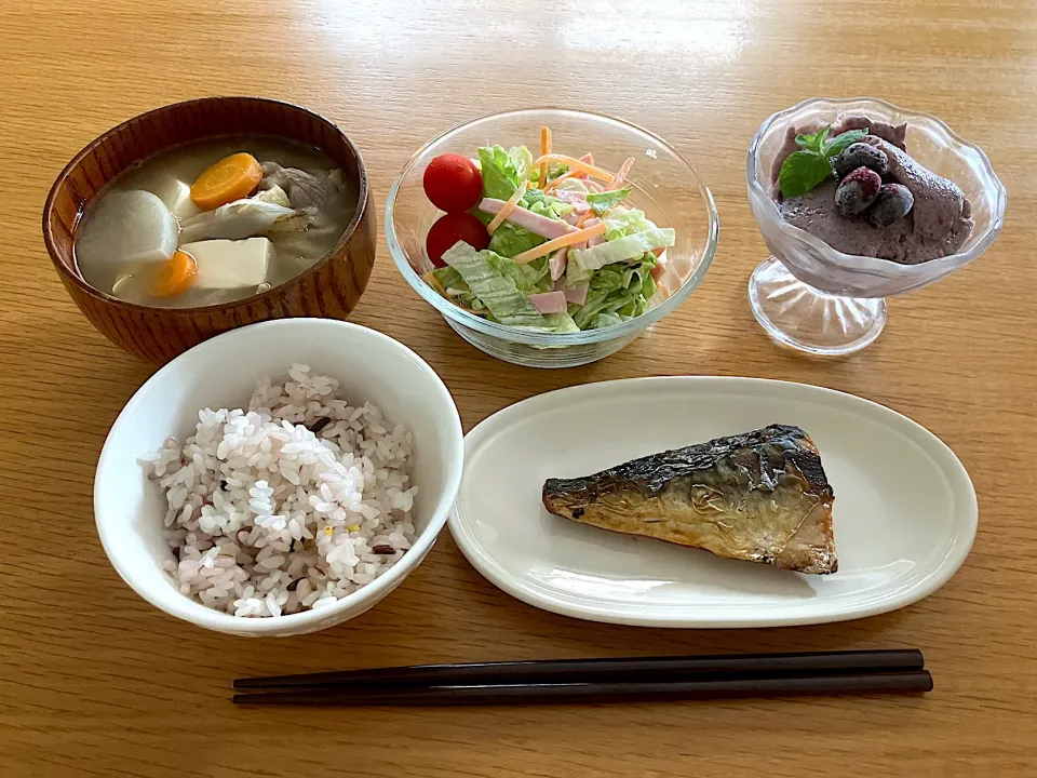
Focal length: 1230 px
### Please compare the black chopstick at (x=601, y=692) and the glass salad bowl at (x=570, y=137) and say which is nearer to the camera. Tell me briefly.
That would be the black chopstick.

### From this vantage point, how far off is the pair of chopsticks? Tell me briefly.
Close to 399 mm.

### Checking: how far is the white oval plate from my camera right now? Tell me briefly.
Its depth is about 419 mm.

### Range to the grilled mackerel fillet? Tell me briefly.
The depth is 424 mm.

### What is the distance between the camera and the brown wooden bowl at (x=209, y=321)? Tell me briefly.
Depth: 414 mm.

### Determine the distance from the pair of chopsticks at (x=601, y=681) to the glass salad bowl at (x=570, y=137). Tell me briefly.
It's about 241 mm.

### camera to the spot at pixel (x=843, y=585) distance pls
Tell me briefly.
Looks like 419 mm.

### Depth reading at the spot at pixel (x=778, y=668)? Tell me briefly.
401 mm.

